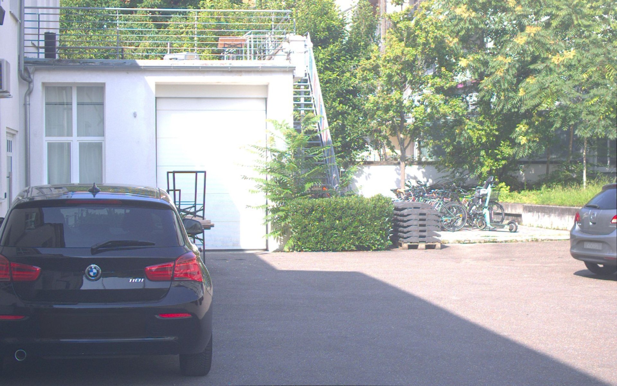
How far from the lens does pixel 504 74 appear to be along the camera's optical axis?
30.4 meters

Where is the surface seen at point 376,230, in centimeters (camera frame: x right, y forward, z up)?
(139, 2202, -83)

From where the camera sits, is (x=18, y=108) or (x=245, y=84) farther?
(x=245, y=84)

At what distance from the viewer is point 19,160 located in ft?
73.8

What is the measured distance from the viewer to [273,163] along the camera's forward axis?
79.3ft

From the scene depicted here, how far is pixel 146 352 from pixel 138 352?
5cm

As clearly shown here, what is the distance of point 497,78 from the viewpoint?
31.0 m

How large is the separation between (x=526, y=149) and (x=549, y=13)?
405 centimetres

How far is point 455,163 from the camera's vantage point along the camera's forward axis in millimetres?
33302

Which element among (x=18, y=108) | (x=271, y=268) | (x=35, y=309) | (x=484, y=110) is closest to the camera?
(x=35, y=309)

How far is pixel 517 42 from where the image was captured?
31.3m

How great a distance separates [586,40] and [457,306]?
62.3 feet

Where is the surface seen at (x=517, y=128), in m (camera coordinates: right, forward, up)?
(6.19, 32.31, 1.77)

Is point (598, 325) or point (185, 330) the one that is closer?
point (185, 330)

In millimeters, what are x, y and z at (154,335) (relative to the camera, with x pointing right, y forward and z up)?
(-1042, 7555, -995)

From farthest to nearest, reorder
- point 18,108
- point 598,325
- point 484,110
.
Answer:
1. point 484,110
2. point 18,108
3. point 598,325

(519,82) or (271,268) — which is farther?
(519,82)

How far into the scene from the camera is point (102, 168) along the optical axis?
77.9 feet

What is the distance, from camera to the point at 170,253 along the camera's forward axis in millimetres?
7681

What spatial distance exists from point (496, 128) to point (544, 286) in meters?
16.3

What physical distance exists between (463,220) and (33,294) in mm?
20305

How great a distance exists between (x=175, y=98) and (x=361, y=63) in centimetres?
1233

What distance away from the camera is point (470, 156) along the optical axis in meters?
33.5
